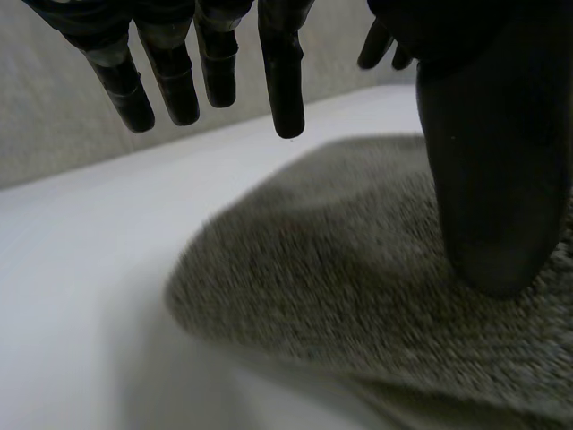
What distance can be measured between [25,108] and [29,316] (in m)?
0.460

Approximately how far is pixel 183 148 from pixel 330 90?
42.6 cm

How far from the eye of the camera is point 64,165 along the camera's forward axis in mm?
598

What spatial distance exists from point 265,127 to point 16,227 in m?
0.425

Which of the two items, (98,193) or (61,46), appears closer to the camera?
(98,193)

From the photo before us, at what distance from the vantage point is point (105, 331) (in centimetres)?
20.6

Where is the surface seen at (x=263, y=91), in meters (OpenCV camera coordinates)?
(-0.052, -0.275, 0.765)

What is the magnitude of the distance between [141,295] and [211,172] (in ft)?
0.835

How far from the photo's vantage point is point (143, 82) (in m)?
0.628

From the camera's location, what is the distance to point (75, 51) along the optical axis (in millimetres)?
560

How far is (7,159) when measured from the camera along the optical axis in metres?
0.552

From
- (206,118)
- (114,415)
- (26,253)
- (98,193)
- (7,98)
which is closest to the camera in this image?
(114,415)

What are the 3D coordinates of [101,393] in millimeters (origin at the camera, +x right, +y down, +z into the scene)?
(-89, 84, 167)

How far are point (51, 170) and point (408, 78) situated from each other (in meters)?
0.911

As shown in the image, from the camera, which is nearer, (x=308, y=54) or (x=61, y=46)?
(x=61, y=46)

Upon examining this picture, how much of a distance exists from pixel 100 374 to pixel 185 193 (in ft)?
0.822

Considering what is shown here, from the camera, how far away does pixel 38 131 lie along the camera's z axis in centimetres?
56.4

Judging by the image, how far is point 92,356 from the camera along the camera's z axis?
0.190 metres

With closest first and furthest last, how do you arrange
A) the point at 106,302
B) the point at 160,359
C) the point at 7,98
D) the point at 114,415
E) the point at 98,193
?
the point at 114,415 < the point at 160,359 < the point at 106,302 < the point at 98,193 < the point at 7,98

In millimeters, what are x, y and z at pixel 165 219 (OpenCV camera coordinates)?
(-120, 1, 346)

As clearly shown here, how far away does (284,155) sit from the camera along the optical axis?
1.578ft

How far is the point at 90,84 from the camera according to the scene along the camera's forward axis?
585mm
